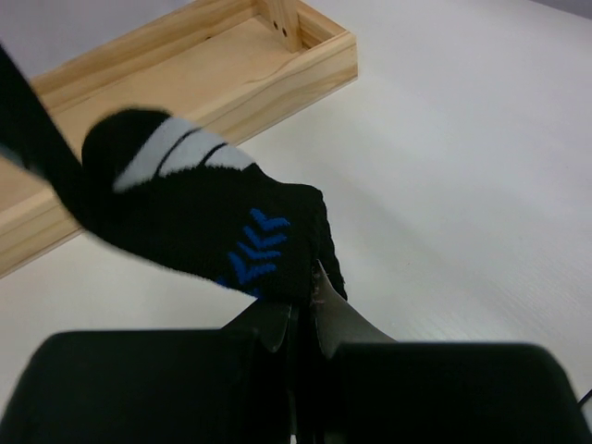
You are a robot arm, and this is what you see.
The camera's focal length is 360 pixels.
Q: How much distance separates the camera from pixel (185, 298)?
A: It's 11.7 in away.
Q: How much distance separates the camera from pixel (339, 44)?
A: It's 14.8 in away.
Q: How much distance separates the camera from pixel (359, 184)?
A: It's 13.1 in away.
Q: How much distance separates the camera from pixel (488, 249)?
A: It's 10.9 in away.
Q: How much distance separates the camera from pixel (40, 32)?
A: It's 21.0 in away.
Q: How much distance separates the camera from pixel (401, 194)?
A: It's 12.5 in away.
